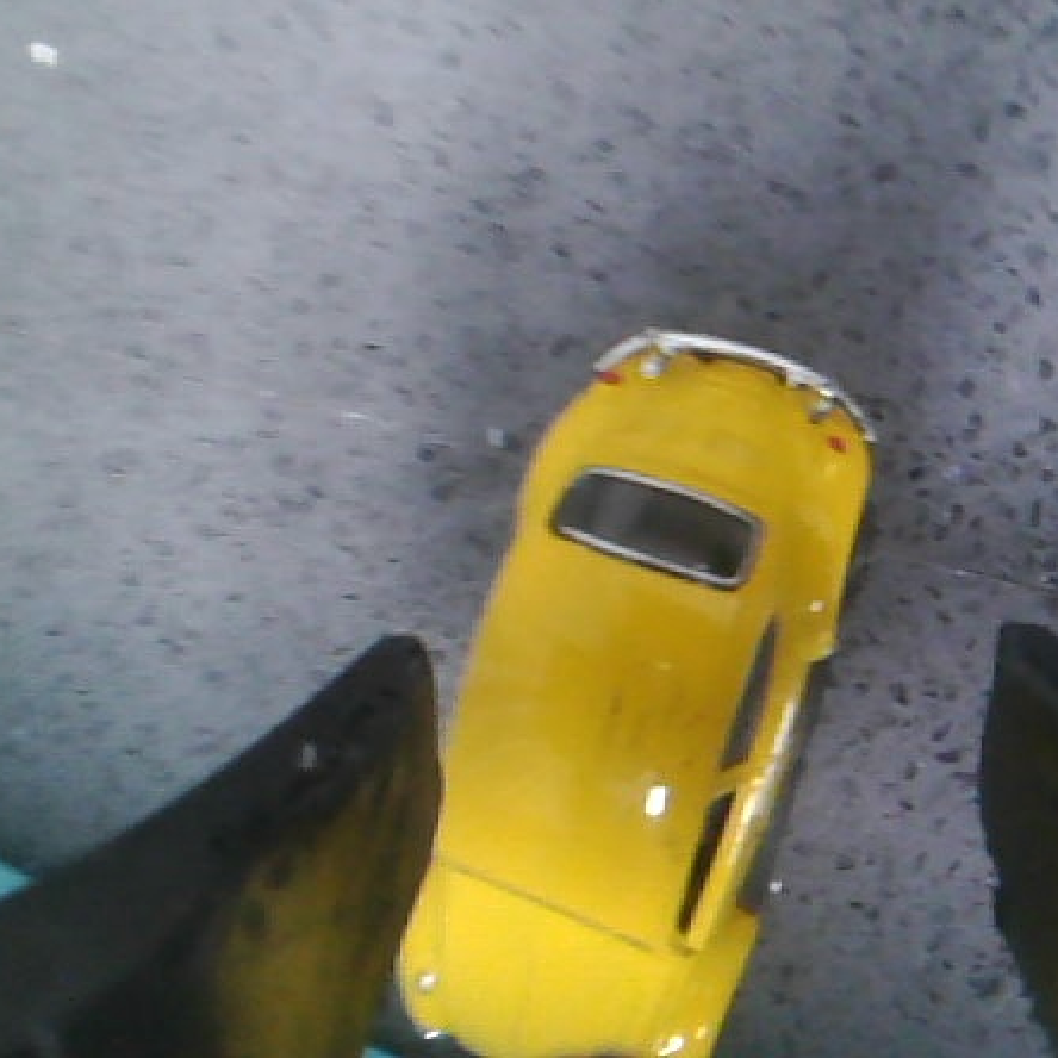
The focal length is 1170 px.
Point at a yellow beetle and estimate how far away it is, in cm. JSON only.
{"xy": [620, 742], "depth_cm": 13.9}
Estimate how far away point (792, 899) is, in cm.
17.5
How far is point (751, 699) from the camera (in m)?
0.14
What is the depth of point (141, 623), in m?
0.20
